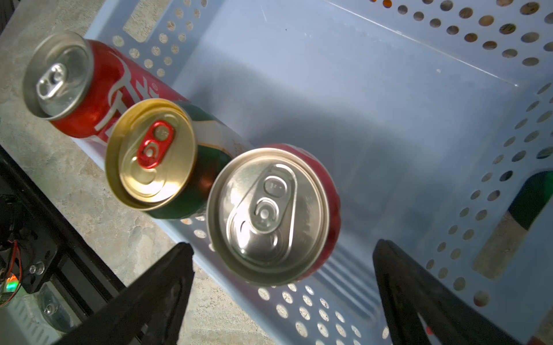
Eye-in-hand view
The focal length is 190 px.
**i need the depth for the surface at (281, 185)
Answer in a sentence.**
From the viewpoint of this photo, the surface at (281, 185) is 91 millimeters away.

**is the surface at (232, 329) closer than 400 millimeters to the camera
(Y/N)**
Y

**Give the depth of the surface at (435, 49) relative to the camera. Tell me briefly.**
The depth of the surface at (435, 49) is 182 millimeters.

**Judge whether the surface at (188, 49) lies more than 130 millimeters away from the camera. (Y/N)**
Y

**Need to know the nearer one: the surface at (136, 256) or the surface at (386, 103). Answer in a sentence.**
Checking the surface at (136, 256) against the surface at (386, 103), the one with less depth is the surface at (386, 103).

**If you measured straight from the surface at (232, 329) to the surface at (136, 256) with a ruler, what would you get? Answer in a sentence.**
The segment joining the surface at (232, 329) and the surface at (136, 256) has a length of 131 millimeters.

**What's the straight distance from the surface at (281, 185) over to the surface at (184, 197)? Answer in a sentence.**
The Euclidean distance from the surface at (281, 185) to the surface at (184, 197) measures 54 millimeters.

